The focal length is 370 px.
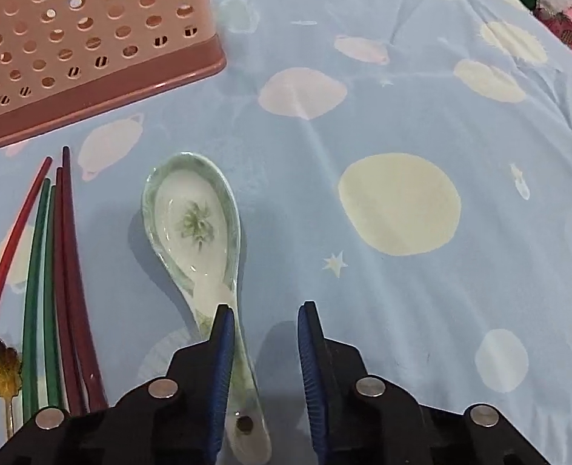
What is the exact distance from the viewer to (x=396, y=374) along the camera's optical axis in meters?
0.12

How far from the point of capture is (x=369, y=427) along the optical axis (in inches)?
2.78

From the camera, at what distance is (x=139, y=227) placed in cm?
16.0

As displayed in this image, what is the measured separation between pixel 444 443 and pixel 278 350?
0.07m

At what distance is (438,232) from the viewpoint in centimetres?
14.7

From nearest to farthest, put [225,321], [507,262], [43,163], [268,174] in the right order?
1. [225,321]
2. [507,262]
3. [268,174]
4. [43,163]

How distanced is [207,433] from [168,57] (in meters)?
0.21

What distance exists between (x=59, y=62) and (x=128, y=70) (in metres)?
0.04

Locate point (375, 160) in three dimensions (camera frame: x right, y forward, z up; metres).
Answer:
(0.041, 0.168, 0.033)

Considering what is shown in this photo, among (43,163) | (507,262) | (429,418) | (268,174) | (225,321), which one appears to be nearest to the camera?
(429,418)

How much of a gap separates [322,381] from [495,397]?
0.256 ft

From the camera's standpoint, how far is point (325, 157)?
0.17 metres

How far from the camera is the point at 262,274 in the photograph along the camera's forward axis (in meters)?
0.14

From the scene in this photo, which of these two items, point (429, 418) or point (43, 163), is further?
point (43, 163)

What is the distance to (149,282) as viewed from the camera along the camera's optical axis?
0.15m

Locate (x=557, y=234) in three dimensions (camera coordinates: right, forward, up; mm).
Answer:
(126, 141, -2)

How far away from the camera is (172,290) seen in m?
0.14

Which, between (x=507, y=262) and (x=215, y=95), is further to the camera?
(x=215, y=95)

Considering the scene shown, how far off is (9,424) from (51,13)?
8.27 inches

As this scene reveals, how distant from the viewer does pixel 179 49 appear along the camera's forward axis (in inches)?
7.99

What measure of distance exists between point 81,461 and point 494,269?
0.15m

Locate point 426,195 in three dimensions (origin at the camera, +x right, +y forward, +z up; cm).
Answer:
(6.2, 15.6, 1.6)

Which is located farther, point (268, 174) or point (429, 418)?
point (268, 174)
